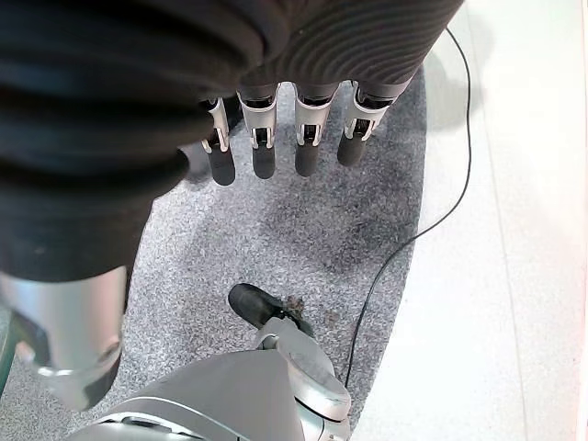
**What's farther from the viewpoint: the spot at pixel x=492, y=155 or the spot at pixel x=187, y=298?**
spot at pixel x=492, y=155

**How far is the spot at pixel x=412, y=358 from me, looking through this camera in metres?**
0.634

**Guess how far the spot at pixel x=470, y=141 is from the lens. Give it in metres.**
0.801

